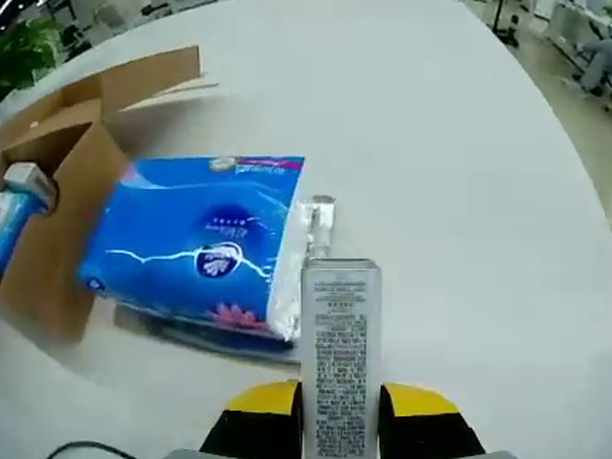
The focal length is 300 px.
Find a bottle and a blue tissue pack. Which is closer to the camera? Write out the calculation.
Bottle: pixel (341, 363), depth ≈ 9.5 cm
Blue tissue pack: pixel (203, 246), depth ≈ 13.1 cm
Comparison: 9.5 < 13.1
Answer: bottle
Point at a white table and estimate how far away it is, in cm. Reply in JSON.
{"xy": [452, 161], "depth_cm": 24.2}
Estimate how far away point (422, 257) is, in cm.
19.8
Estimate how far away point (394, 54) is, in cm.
35.4
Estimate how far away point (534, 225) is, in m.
0.206
